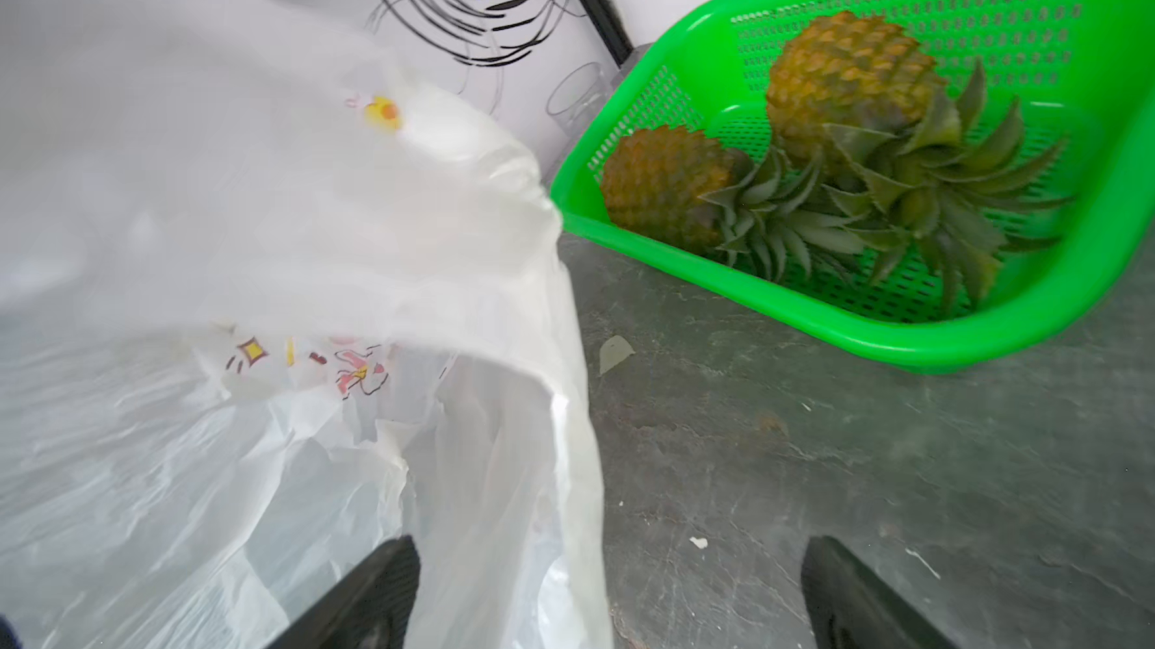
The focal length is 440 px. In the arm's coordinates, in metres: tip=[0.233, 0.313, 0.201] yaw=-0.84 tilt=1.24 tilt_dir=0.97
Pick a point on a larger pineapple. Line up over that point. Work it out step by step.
Larger pineapple: pixel (843, 75)
Spot straight below the gripper: (835, 639)
Offset right in the image ≈ 0.108 m
Offset up in the image ≈ 0.258 m
Image right, in the arm's axes = (cos(yaw), sin(yaw)) = (cos(-0.84), sin(-0.84)) = (0.667, -0.745)
Image up, in the arm's axes = (-sin(yaw), cos(yaw)) = (0.745, 0.667)
Move = offset right × image right + offset up × image up = 0.108 × (0.667, -0.745) + 0.258 × (0.745, 0.667) = (0.264, 0.092) m
New position = tip + move = (0.233, 0.313) + (0.264, 0.092) = (0.497, 0.405) m
Length of the move = √(0.264² + 0.092²) = 0.280 m
Lined up already (within 0.02 m)? 0.280 ≥ 0.02, so no
